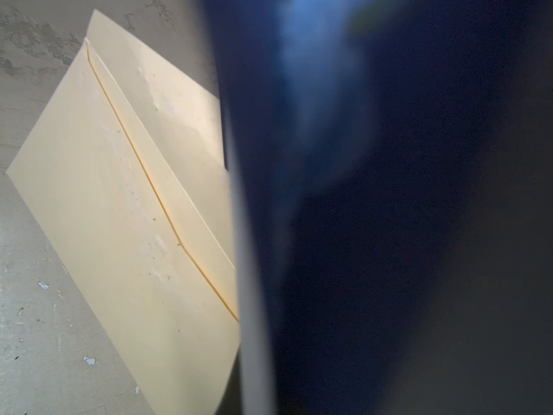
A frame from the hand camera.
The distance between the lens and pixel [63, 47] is 302 millimeters.
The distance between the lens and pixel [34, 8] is 300 millimeters.
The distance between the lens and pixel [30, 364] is 195 millimeters.
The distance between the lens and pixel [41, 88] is 271 millimeters.
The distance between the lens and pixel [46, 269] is 221 millimeters.
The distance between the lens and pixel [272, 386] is 67 millimeters.
